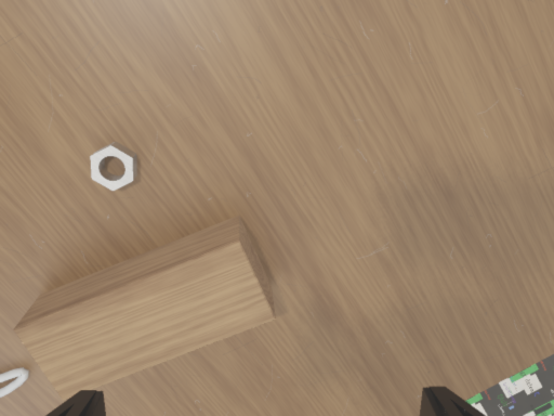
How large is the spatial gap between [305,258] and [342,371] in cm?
10.5

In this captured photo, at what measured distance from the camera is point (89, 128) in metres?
0.312

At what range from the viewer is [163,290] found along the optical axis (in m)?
0.304

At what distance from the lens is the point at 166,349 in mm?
318

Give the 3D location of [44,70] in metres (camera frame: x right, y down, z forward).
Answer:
(-0.142, -0.084, 0.298)

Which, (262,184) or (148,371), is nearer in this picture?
(262,184)

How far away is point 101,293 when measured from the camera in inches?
12.00

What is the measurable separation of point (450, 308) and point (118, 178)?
10.38 inches

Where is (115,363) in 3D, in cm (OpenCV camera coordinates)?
(-10.6, 10.2, 31.9)

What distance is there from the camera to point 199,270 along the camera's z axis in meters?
0.301

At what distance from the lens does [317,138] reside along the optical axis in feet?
1.065

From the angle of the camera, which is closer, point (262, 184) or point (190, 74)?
point (190, 74)

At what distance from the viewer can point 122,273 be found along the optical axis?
1.054 feet

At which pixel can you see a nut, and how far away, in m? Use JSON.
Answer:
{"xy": [106, 176], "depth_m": 0.314}

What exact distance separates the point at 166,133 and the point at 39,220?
106 millimetres

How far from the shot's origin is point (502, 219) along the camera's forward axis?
35.5cm

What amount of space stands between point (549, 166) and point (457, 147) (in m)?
0.070
